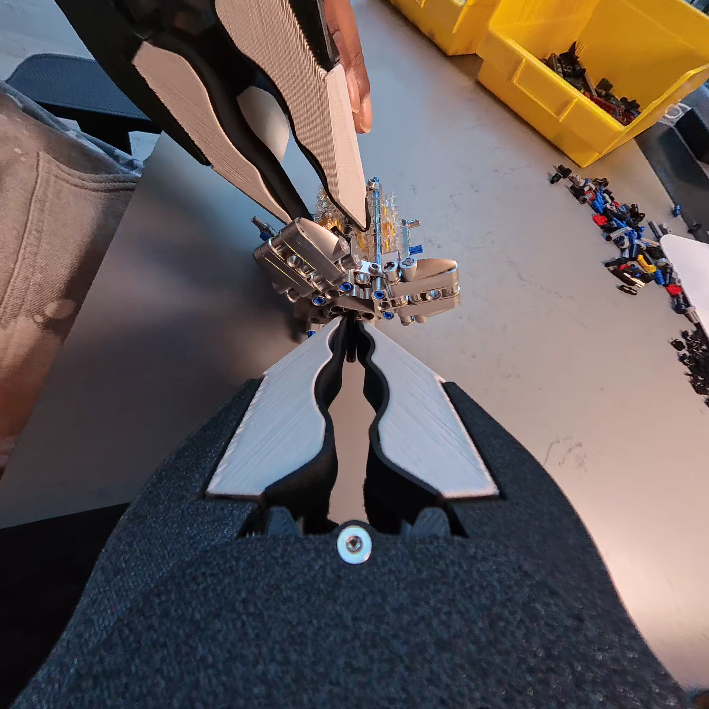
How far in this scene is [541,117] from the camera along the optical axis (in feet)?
1.181

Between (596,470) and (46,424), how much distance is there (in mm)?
319

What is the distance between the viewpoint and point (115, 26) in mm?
108

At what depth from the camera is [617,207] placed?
13.32 inches

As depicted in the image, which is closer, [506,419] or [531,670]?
[531,670]

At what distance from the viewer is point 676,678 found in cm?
15.9

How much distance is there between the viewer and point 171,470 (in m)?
0.068

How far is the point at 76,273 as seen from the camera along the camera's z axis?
190mm

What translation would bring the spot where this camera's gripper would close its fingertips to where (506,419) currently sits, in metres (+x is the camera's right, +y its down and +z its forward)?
(0.103, 0.058, 0.048)

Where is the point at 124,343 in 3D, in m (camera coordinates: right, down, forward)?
(-0.128, -0.006, 0.165)

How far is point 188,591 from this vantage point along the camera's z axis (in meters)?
0.046

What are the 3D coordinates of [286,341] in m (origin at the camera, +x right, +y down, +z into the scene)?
(-0.043, -0.008, 0.188)

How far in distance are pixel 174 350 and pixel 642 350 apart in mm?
363

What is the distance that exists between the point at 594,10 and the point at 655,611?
29.72 inches

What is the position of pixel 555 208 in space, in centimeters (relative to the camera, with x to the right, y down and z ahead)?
(21.5, -15.7, 31.8)

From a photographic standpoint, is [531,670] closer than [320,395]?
Yes

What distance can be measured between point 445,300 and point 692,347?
296 mm

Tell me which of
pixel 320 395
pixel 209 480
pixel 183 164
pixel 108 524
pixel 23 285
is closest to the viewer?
pixel 209 480

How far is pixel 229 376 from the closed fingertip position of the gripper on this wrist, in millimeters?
79

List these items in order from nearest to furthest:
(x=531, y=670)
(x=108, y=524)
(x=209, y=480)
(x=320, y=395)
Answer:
(x=531, y=670) < (x=209, y=480) < (x=320, y=395) < (x=108, y=524)

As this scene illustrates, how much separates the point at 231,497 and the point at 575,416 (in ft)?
0.783

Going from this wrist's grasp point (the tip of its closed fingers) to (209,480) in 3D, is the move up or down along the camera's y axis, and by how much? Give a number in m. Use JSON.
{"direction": "down", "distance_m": 0.043}

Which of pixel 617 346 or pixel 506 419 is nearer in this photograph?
pixel 506 419

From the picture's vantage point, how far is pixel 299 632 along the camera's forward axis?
42 millimetres

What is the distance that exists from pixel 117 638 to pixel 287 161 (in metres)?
0.296

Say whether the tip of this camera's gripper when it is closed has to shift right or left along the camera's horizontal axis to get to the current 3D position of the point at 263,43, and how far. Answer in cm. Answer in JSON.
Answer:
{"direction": "left", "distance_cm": 3.1}

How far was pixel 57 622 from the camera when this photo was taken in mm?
104
